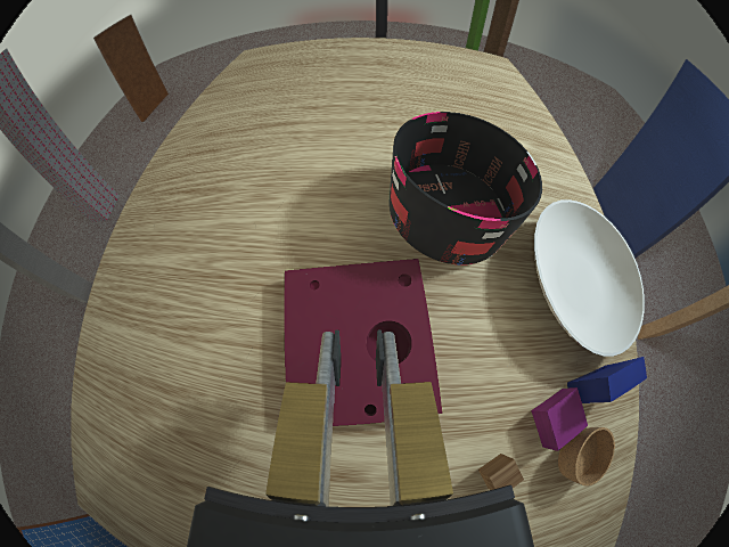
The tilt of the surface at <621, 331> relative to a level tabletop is 45°.
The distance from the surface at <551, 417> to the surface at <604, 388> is 2.1 inches.
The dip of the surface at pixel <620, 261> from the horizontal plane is 46°.
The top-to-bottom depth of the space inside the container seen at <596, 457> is 0.9 inches.
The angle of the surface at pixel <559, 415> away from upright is 90°.
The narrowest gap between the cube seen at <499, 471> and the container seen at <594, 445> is 2.1 inches.
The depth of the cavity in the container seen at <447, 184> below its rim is 3.0 inches.
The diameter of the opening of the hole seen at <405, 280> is 0.5 inches.
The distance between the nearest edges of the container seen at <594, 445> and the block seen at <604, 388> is 1.1 inches.
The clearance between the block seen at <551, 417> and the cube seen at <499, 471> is 1.5 inches.
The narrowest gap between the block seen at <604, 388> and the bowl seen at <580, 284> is 0.4 inches.
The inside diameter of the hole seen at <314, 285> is 0.3 inches.
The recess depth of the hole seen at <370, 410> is 0.5 inches.
